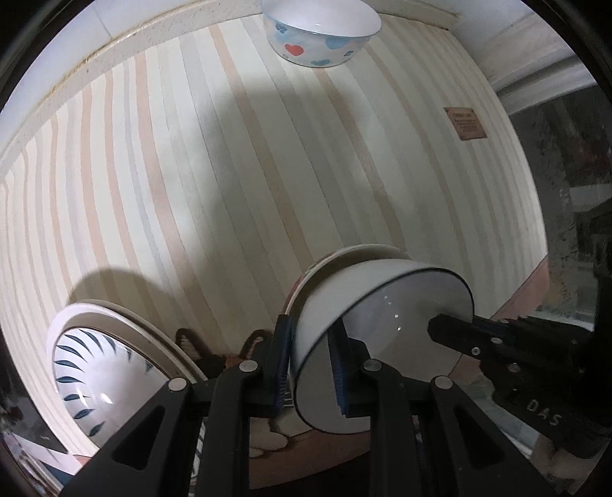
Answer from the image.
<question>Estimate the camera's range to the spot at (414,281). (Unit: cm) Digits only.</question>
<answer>12.8</answer>
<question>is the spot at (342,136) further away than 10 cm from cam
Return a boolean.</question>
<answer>True</answer>
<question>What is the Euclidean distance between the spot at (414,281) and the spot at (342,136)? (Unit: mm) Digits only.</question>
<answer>132</answer>
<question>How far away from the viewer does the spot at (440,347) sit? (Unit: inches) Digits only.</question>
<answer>5.1</answer>
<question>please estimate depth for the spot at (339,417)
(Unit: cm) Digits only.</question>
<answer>11.2</answer>
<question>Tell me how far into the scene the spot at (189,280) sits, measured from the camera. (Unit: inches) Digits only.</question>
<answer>6.3</answer>
